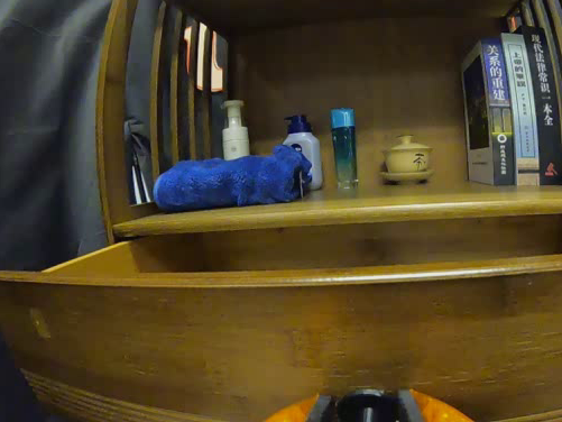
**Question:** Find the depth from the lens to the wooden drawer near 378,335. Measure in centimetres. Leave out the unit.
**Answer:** 15

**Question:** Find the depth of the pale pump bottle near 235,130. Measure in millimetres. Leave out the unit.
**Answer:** 637

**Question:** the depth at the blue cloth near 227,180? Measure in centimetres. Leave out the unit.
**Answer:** 42

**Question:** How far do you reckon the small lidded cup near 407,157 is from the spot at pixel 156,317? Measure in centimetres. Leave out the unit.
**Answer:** 49

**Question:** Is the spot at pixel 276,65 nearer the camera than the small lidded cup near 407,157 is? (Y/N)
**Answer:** N

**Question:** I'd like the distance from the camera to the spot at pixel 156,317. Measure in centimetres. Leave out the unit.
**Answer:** 18

